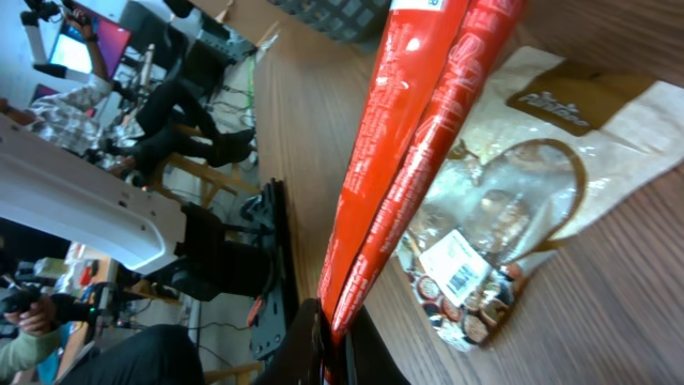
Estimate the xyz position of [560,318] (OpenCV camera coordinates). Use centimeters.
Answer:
(14.7, 8.4, 22.7)

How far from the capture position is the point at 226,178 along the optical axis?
2105mm

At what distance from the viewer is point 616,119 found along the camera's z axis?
224 millimetres

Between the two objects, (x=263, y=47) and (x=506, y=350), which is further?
(x=263, y=47)

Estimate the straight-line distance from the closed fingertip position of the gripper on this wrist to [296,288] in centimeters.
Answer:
35.7

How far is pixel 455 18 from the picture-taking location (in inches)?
2.50

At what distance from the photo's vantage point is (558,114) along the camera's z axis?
24.5 centimetres

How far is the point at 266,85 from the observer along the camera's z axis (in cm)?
73.3

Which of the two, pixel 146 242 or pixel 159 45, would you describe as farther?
pixel 159 45

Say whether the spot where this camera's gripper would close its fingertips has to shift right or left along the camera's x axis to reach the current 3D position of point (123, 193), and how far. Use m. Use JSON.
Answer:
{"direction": "left", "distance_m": 0.188}

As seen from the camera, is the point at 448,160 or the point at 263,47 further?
the point at 263,47

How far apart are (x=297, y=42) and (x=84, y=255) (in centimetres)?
131.5

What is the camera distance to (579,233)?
0.770 feet

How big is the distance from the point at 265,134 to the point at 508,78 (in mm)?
461

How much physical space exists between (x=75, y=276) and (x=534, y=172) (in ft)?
5.425

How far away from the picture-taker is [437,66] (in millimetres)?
66

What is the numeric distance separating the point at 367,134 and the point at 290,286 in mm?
382

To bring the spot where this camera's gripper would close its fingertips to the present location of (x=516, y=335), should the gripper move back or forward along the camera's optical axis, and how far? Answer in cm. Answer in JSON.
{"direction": "forward", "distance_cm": 14.8}

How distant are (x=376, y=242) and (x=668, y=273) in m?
0.222

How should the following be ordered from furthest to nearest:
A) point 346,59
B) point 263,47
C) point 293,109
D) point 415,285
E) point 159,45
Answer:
point 159,45 > point 263,47 > point 293,109 > point 346,59 > point 415,285

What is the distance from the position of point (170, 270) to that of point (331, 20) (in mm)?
338

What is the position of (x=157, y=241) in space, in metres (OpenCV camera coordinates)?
(-0.165, 0.046, 0.313)

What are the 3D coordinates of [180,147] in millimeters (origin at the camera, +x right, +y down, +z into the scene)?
(-839, -232, 1825)

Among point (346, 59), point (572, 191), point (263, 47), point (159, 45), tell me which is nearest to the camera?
point (572, 191)

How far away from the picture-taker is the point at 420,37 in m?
0.070

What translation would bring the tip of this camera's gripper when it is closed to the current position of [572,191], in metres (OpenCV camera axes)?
(0.157, -0.034, 0.136)

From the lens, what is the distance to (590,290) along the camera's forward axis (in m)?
0.221
